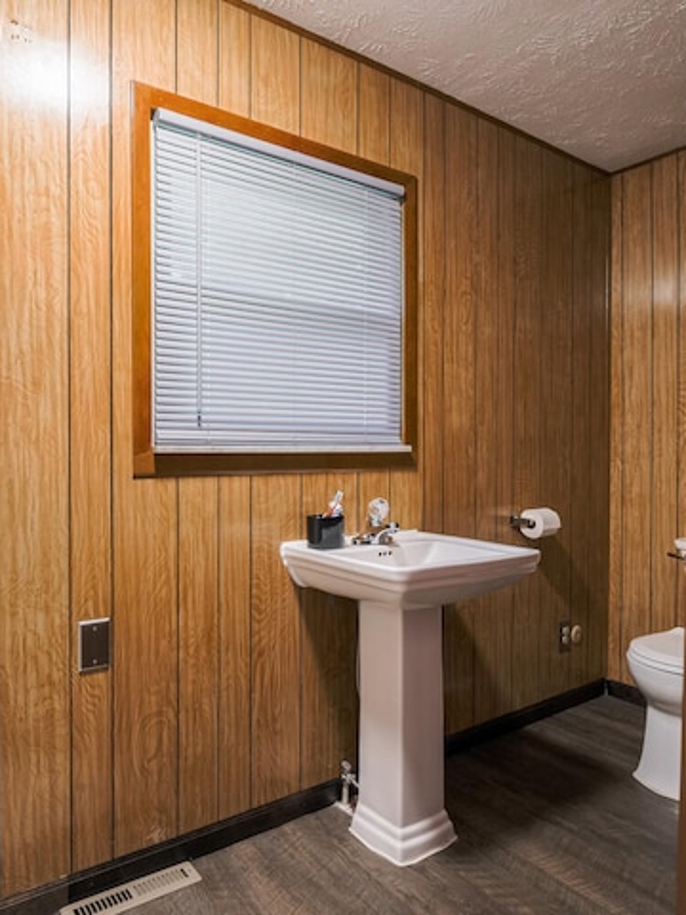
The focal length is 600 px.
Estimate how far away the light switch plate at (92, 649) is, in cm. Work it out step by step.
Opposite edges: (94, 618), (94, 672)
True size ≈ 14.8 cm
Size in the image = 672 − 618 = 54 px
Distance = focal length × true size / size in the image = 600 × 14.8 / 54 = 164.4 cm
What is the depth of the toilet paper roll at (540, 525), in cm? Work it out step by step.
Opposite edges: (520, 528), (561, 527)
True size ≈ 17.5 cm
Size in the image = √((561 − 520)² + (528 − 527)²) = 41 px
Distance = focal length × true size / size in the image = 600 × 17.5 / 41 = 256.1 cm
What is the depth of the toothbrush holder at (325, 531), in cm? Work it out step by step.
Opposite edges: (306, 531), (344, 531)
True size ≈ 12.4 cm
Size in the image = 344 − 306 = 38 px
Distance = focal length × true size / size in the image = 600 × 12.4 / 38 = 195.8 cm
